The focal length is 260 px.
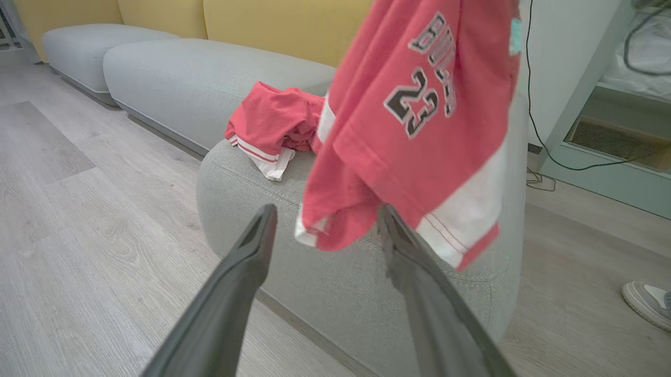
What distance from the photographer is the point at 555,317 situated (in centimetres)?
61.4

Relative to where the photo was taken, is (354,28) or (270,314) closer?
(270,314)

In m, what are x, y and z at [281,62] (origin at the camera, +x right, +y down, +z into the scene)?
(-0.206, -0.467, 1.016)

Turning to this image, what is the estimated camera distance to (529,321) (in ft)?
1.972

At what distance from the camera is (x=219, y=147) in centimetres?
49.7

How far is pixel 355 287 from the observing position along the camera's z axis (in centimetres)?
34.6

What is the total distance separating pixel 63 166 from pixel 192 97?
25.94 inches

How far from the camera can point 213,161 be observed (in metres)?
0.477

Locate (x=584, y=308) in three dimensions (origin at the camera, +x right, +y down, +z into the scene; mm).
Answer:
(673, 347, 639)

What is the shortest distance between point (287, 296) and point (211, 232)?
20.8cm

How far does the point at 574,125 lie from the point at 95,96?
2724mm

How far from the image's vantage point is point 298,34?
1.195 m

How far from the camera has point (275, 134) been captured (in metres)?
0.371

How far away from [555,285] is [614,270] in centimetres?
26.8

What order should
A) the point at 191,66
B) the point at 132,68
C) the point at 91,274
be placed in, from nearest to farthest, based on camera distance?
the point at 91,274, the point at 191,66, the point at 132,68

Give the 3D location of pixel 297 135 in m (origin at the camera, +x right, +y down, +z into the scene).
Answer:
(-0.055, -0.068, 0.394)

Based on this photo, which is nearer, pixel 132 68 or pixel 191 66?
pixel 191 66

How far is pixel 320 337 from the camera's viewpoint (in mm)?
543

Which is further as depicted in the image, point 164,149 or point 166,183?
point 164,149

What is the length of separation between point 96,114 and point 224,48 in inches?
34.98

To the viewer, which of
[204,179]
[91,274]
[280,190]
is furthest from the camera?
[91,274]

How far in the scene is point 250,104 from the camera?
0.383 m

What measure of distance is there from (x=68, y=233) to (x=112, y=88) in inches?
35.40
